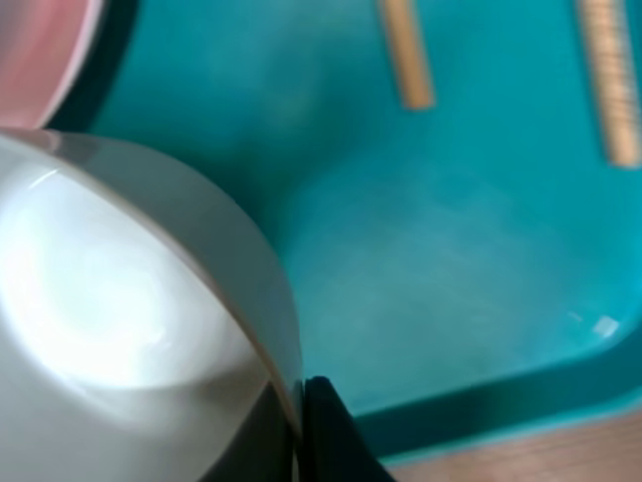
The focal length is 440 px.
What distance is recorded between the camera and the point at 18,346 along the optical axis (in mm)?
128

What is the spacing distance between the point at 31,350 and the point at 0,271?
27mm

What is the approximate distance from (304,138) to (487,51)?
0.058m

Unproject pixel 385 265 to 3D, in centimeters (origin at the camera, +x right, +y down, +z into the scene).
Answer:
(2.2, 0.9, 15.1)

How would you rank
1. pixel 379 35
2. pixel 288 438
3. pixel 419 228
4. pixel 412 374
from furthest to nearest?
pixel 412 374
pixel 419 228
pixel 379 35
pixel 288 438

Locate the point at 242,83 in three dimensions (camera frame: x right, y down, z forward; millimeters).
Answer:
(-24, -48, 131)

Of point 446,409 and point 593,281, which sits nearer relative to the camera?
point 593,281

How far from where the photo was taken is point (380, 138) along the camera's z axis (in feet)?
0.444

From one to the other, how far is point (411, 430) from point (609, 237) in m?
0.098

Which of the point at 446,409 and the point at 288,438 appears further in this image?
the point at 446,409

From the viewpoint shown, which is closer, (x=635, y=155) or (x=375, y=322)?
(x=635, y=155)

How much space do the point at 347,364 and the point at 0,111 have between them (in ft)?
0.466

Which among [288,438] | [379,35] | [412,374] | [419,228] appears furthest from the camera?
[412,374]

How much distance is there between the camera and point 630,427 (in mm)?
174

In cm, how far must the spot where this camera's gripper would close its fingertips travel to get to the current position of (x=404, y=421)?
9.4

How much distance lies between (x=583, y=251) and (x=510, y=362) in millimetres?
48

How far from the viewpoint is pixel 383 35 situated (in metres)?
0.124

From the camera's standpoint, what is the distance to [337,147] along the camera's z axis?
137 millimetres

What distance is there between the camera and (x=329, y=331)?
162 mm

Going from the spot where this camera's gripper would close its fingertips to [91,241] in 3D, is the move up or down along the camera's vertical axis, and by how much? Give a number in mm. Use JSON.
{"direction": "up", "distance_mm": 34}

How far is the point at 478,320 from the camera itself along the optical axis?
0.516 ft

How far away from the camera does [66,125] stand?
13.9cm

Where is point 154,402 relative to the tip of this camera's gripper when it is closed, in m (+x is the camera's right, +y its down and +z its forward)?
(-0.049, 0.019, 0.043)

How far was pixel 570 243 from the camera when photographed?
14.5cm

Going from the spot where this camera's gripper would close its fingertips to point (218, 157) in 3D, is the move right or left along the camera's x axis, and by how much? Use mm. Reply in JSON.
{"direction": "left", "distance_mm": 28}

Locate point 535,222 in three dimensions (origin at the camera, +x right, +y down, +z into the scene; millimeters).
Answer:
(69, -6, 143)
